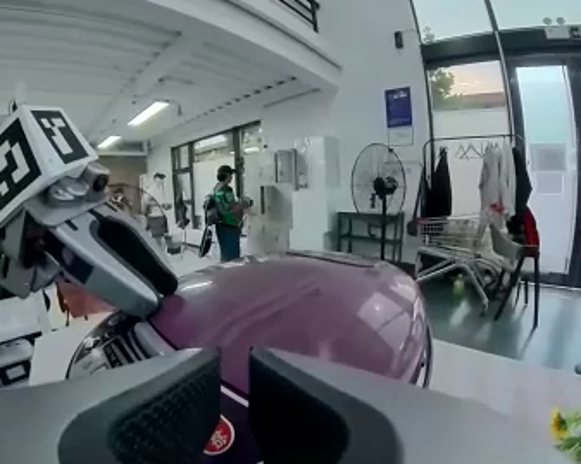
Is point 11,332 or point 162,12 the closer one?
point 11,332

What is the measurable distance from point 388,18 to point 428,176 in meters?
2.02

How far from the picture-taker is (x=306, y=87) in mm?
3495

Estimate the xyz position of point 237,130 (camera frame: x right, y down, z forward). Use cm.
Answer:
(-98.4, -196.6, 473.2)

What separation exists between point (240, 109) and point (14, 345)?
14.752ft

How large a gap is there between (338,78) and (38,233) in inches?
149.69

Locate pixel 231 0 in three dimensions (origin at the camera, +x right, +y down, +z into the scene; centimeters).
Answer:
(-41.1, -197.0, 173.4)

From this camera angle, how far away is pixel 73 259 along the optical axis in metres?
0.14

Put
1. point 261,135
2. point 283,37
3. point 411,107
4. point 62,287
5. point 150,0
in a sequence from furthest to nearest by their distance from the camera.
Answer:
1. point 261,135
2. point 411,107
3. point 283,37
4. point 62,287
5. point 150,0

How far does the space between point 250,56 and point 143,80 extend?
4.656ft

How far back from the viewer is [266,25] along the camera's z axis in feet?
7.01

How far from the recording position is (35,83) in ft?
6.59

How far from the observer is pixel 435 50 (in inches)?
103.68

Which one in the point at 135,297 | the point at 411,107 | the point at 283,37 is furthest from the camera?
the point at 411,107

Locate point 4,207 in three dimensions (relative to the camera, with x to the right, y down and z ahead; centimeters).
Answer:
(-19.6, -1.6, 11.5)

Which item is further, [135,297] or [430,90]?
[430,90]

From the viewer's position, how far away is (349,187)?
11.171 ft

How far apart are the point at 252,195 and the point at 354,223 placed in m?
1.55

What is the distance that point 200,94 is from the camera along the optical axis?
3.71 metres

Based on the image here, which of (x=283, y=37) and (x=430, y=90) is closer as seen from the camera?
(x=283, y=37)

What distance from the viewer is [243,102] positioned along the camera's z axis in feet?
13.80

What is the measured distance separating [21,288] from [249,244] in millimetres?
3965

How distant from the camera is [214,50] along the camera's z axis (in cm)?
248.0
